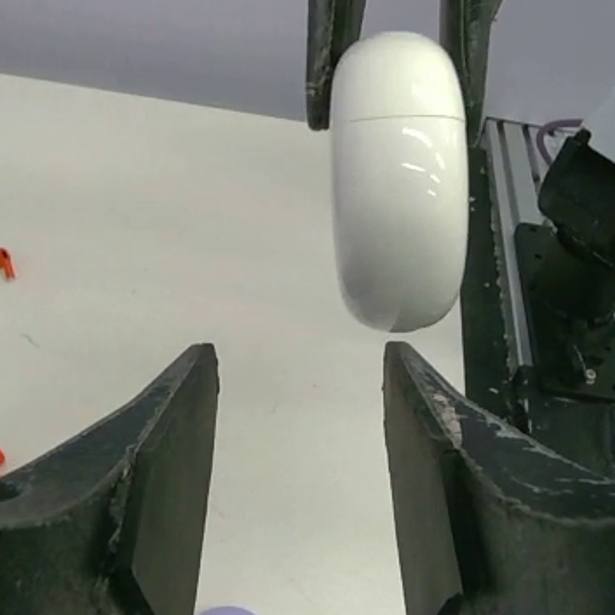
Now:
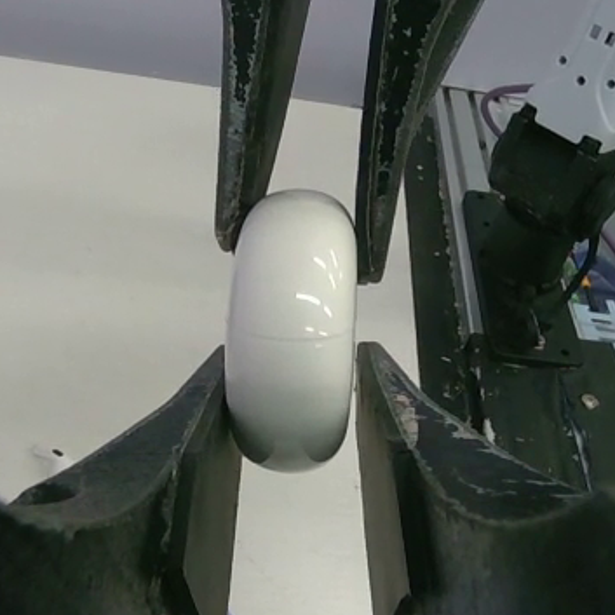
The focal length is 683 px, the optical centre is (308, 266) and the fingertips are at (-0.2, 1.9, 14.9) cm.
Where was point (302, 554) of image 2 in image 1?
[341, 578]
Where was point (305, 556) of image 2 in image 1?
[345, 580]
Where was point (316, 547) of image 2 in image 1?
[356, 572]
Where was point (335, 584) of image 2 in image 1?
[377, 610]
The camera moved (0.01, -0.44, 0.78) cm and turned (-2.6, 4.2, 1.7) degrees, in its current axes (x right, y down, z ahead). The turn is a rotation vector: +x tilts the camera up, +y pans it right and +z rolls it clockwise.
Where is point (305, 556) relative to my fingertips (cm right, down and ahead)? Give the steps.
Match in image 1: (345, 580)
Lens distortion: small
With the camera's turn undone = (345, 580) rotated by (2.6, -4.2, -1.7) degrees = (303, 542)
Shift in y = 542 − 556 = -14 px
Pixels from centre = 542 − 266 = 276 px
Depth = (focal length × move down − pixels from centre × move ahead) ÷ shift = (683 × (-0.44) − 276 × 0.78) ÷ (-14) = (-300.52 − 215.28) ÷ (-14) = -515.8 ÷ (-14) = 36.8 cm
Right of the camera = (x − centre x) × depth ÷ focal length = (305 − 308) × 36.8 ÷ 683 = -0.2 cm
Down from the camera = (y − centre y) × depth ÷ focal length = (556 − 266) × 36.8 ÷ 683 = 15.6 cm
From the fingertips = (right, down, depth) − fingertips = (-0.2, 15.6, 36.8) − (-0.2, 1.9, 14.9) = (0.0, 13.7, 21.9) cm
Is that point where the fingertips would close? no
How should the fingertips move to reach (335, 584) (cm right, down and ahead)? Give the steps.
Match in image 1: (377, 610)
Lens distortion: small
With the camera's turn undone = (377, 610) rotated by (2.6, -4.2, -1.7) degrees = (335, 569)
Shift in y = 569 − 584 = -15 px
Pixels from centre = 569 − 266 = 303 px
Depth = (focal length × move down − pixels from centre × move ahead) ÷ shift = (683 × (-0.44) − 303 × 0.78) ÷ (-15) = (-300.52 − 236.34) ÷ (-15) = -536.86 ÷ (-15) = 35.8 cm
Right of the camera = (x − centre x) × depth ÷ focal length = (335 − 308) × 35.8 ÷ 683 = 1.4 cm
Down from the camera = (y − centre y) × depth ÷ focal length = (584 − 266) × 35.8 ÷ 683 = 16.7 cm
From the fingertips = (right, down, depth) − fingertips = (1.4, 16.7, 35.8) − (-0.2, 1.9, 14.9) = (1.6, 14.8, 20.9) cm
Is that point where the fingertips would close? no
